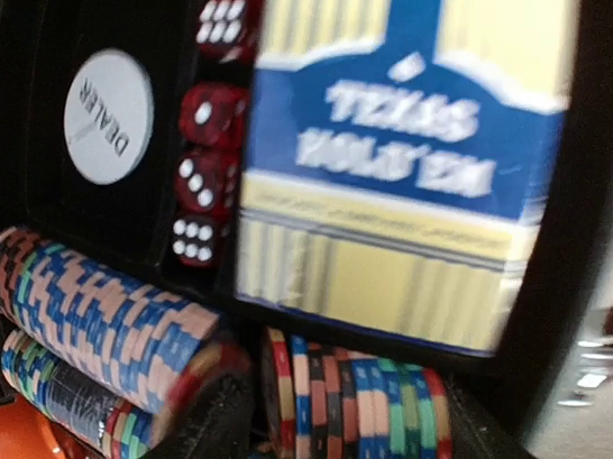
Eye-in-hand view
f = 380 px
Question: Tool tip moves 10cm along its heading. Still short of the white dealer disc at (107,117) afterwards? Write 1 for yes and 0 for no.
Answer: 0

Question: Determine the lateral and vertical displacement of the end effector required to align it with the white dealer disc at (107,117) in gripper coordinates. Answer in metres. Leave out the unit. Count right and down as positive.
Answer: (-0.082, -0.066)

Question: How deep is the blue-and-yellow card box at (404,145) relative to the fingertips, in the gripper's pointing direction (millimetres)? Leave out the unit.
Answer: 7

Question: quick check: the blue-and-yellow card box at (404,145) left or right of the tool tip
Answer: right

